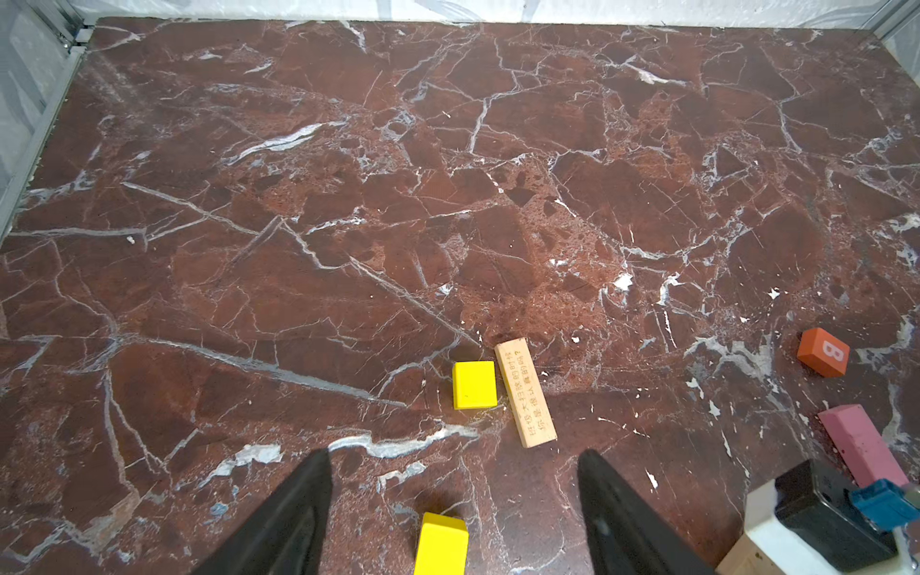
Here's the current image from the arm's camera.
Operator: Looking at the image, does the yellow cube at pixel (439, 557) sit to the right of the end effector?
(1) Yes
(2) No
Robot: 2
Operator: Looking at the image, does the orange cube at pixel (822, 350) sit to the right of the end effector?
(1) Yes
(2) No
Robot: 1
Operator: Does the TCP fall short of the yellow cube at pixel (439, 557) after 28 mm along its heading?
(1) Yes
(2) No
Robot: 1
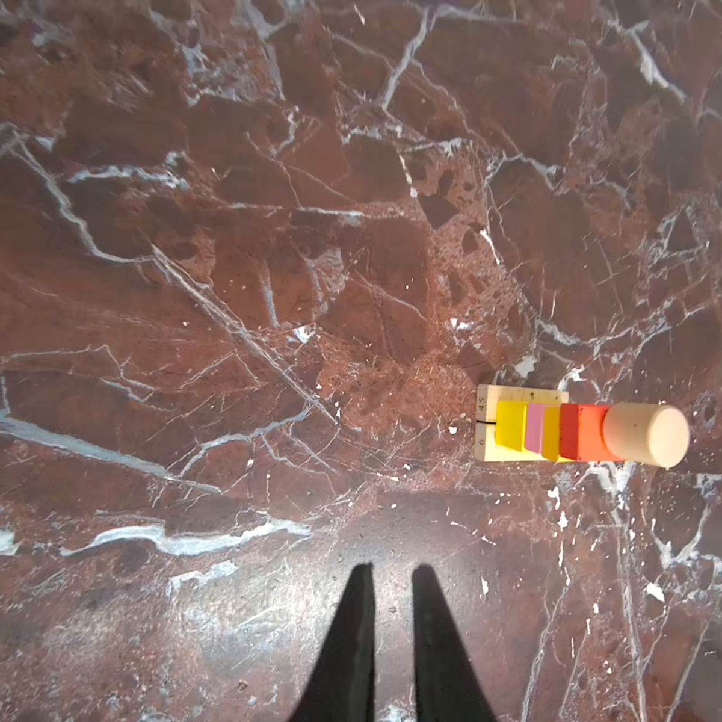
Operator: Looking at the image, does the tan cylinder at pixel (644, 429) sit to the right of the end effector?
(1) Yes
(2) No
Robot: 1
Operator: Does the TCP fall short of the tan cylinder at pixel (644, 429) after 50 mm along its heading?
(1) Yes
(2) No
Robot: 1
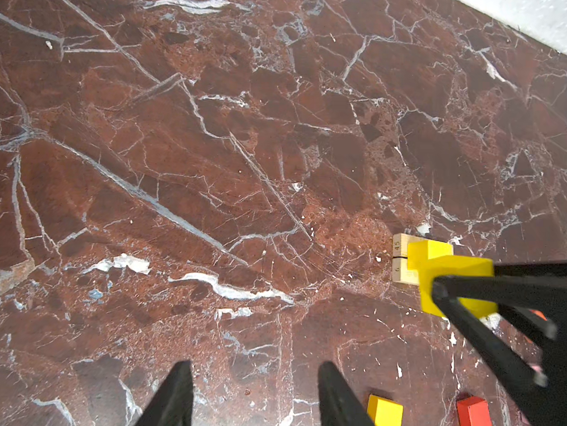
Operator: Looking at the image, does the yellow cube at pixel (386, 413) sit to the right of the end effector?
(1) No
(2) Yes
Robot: 2
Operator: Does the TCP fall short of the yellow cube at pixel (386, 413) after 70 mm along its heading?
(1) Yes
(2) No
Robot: 1
